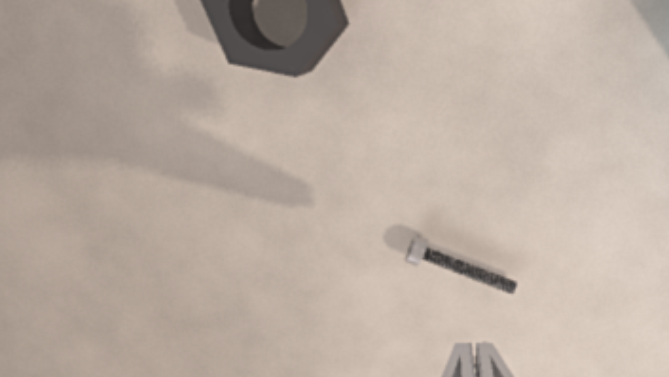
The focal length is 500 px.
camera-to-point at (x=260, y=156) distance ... 0.204 m
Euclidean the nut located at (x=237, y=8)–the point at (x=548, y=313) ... 0.165 m
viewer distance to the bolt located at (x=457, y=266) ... 0.192 m
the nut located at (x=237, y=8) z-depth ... 0.174 m
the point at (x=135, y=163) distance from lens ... 0.217 m
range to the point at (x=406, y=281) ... 0.208 m
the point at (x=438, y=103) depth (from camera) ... 0.182 m
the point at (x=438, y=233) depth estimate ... 0.198 m
